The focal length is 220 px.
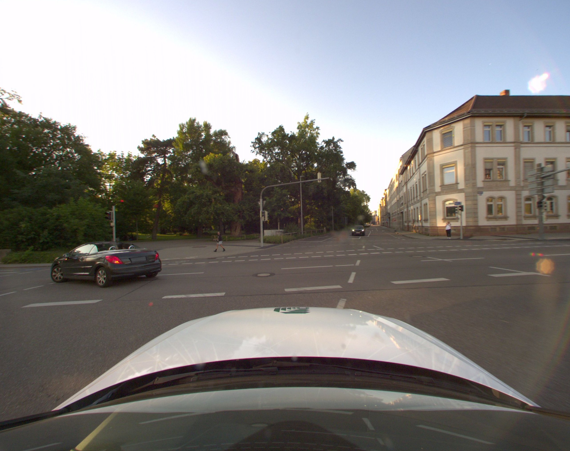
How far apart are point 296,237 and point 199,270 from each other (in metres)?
16.3

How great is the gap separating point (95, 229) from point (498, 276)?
935 inches

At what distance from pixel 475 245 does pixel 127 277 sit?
65.3 feet

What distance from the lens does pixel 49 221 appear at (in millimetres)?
15380

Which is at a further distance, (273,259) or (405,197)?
(405,197)

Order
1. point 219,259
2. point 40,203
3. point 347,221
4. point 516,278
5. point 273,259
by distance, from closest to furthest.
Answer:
point 516,278
point 273,259
point 219,259
point 40,203
point 347,221

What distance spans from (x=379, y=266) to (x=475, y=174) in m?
21.2

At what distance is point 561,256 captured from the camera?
29.6ft

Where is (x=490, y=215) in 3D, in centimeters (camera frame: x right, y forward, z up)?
(2085, 2157, 100)

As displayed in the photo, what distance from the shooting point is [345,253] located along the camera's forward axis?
12.8 meters

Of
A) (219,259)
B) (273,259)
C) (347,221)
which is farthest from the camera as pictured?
(347,221)

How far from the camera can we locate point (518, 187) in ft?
70.1

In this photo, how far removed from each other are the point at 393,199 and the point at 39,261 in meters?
76.8

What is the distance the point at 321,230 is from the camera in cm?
4128

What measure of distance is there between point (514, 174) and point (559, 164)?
17.5 ft

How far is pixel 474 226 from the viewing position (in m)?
21.2

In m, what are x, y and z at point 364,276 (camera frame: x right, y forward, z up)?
(2.46, 6.66, -1.55)

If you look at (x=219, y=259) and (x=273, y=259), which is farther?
(x=219, y=259)

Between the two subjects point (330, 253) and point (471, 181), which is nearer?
point (330, 253)

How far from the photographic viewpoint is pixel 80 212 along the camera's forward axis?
55.2ft

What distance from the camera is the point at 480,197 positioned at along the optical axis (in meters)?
21.3

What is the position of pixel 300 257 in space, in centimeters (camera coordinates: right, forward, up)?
(85, 1195, -175)

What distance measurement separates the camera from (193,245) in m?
24.8
